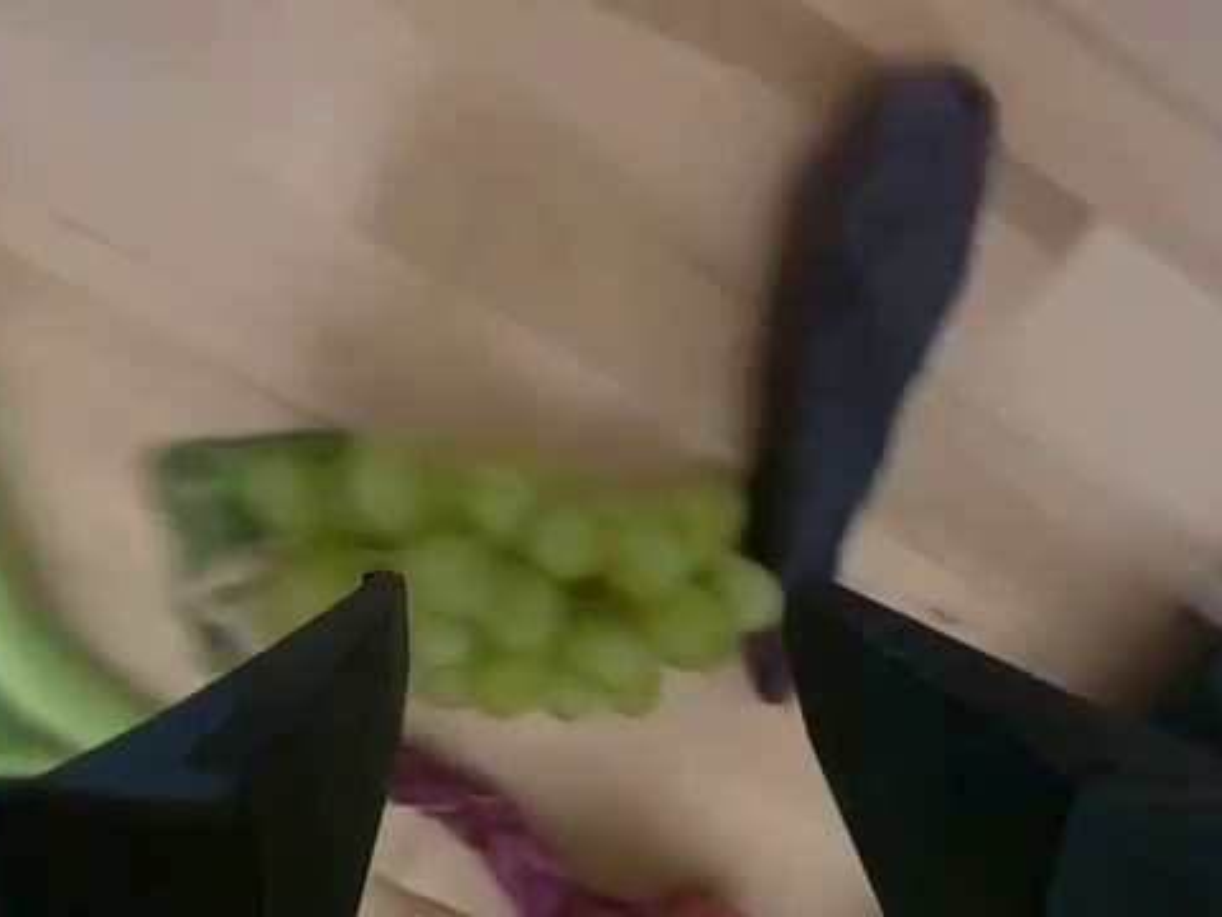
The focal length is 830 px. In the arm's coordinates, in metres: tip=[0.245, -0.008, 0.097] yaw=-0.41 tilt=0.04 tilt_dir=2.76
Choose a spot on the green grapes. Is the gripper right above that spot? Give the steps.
Green grapes: at (484, 587)
Spot straight below the gripper: (590, 393)
Offset right in the image ≈ -0.023 m
Offset up in the image ≈ -0.032 m
Image right, in the arm's axes = (cos(yaw), sin(yaw)) = (cos(-0.41), sin(-0.41)) = (0.917, -0.399)
Image up, in the arm's axes = (-sin(yaw), cos(yaw)) = (0.399, 0.917)
Move = offset right * image right + offset up * image up = -0.023 * (0.917, -0.399) + (-0.032) * (0.399, 0.917) = (-0.034, -0.020) m
Target = tip + move = (0.245, -0.008) + (-0.034, -0.020) = (0.211, -0.028) m
Distance to move = sqrt((-0.034)^2 + (-0.020)^2) = 0.039 m
Lined up (within 0.02 m)? 0.039 >= 0.02, so no
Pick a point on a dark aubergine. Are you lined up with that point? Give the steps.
Dark aubergine: at (871, 304)
Spot straight below the gripper: (590, 393)
Offset right in the image ≈ 0.058 m
Offset up in the image ≈ 0.026 m
Image right, in the arm's axes = (cos(yaw), sin(yaw)) = (cos(-0.41), sin(-0.41)) = (0.917, -0.399)
Image up, in the arm's axes = (-sin(yaw), cos(yaw)) = (0.399, 0.917)
Move = offset right * image right + offset up * image up = 0.058 * (0.917, -0.399) + 0.026 * (0.399, 0.917) = (0.064, 0.001) m
Target = tip + move = (0.245, -0.008) + (0.064, 0.001) = (0.309, -0.007) m
Distance to move = sqrt(0.064^2 + 0.001^2) = 0.064 m
Lined up (within 0.02 m)? 0.064 >= 0.02, so no
